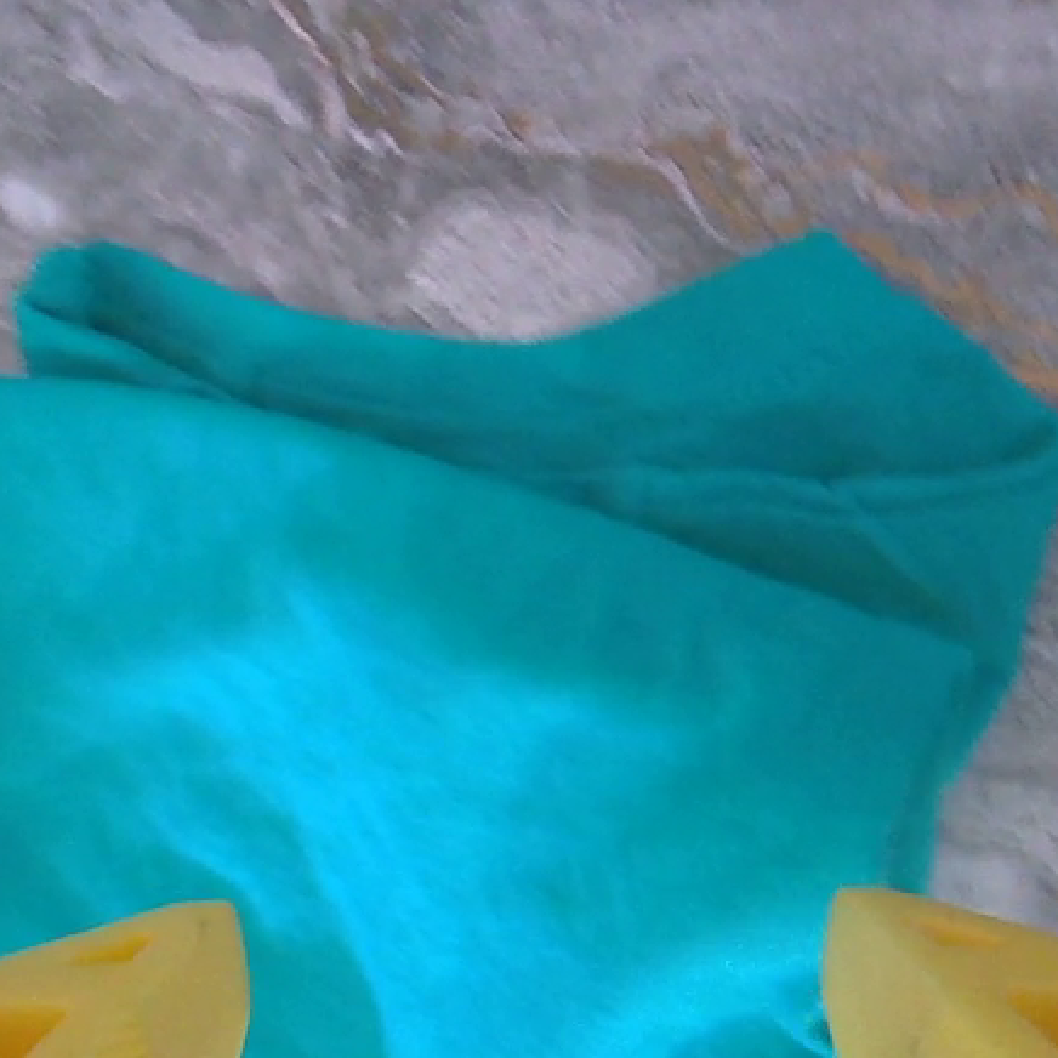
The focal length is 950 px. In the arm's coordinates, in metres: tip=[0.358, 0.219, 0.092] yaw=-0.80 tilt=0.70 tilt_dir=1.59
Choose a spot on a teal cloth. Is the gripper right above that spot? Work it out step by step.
Teal cloth: at (525, 668)
Going straight down, the gripper lands at: (693, 847)
Error right in the image ~ -0.024 m
Error up in the image ~ 0.024 m
Image right, in the arm's axes = (cos(yaw), sin(yaw)) = (cos(-0.80), sin(-0.80)) = (0.697, -0.717)
Image up, in the arm's axes = (-sin(yaw), cos(yaw)) = (0.717, 0.697)
Move = error right * image right + error up * image up = -0.024 * (0.697, -0.717) + 0.024 * (0.717, 0.697) = (0.000, 0.034) m
New position = tip + move = (0.358, 0.219) + (0.000, 0.034) = (0.358, 0.253) m
Length of the move = sqrt(0.000**2 + 0.034**2) = 0.034 m
Lined up (within 0.02 m)? 0.034 >= 0.02, so no
